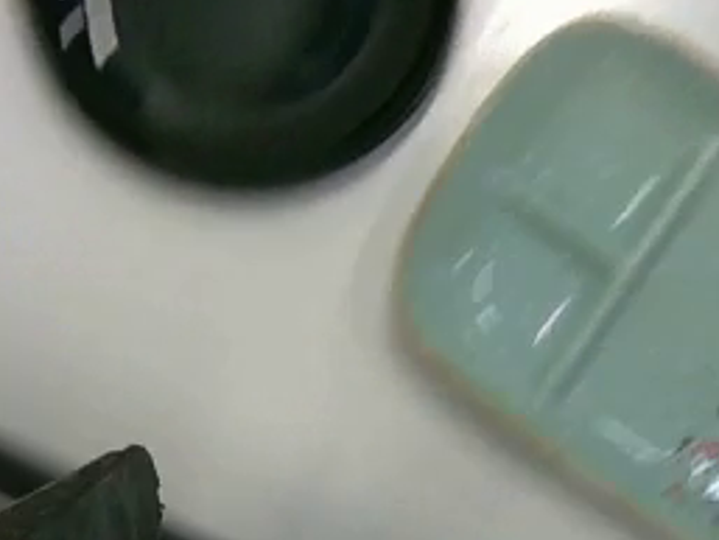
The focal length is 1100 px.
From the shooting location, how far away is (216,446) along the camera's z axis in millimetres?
397

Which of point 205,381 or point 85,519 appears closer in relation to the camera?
point 85,519

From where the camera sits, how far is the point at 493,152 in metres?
0.38

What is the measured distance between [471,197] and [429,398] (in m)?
0.07

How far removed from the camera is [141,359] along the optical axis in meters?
0.40

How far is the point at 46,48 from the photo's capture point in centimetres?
38.2

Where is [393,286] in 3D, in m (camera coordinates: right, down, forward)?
(0.012, 0.006, 0.390)

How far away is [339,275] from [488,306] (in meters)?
0.05

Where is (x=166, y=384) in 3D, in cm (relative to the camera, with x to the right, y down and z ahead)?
(-6.8, 4.1, 39.9)

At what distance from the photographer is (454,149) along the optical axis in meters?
0.38

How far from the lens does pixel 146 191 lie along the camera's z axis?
39.9 cm

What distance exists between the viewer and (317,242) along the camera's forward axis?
39.2 cm

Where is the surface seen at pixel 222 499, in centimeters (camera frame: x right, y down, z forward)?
(-4.9, 8.3, 39.7)

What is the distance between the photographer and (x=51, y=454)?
40.4 centimetres

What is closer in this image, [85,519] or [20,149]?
[85,519]

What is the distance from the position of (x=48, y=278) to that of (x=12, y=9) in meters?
0.09

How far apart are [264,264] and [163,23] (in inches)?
3.46

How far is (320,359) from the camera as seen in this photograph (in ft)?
1.29

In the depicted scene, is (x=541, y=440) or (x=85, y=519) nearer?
(x=85, y=519)

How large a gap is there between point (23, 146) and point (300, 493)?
0.16 metres

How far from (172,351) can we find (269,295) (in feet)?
0.13
